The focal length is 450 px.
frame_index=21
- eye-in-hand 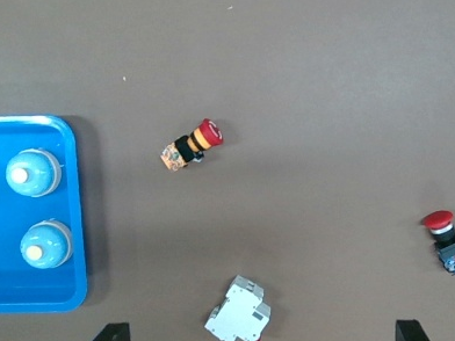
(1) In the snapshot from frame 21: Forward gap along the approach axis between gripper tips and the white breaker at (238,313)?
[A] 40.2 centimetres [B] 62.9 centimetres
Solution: A
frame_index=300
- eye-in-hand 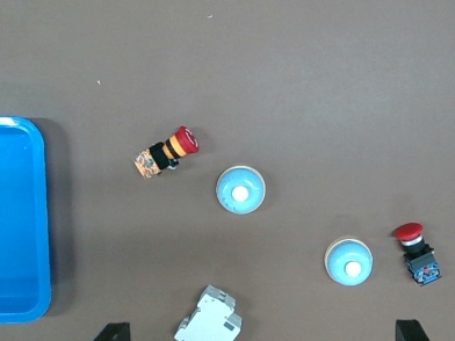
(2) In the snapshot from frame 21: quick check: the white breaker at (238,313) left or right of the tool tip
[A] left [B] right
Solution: A
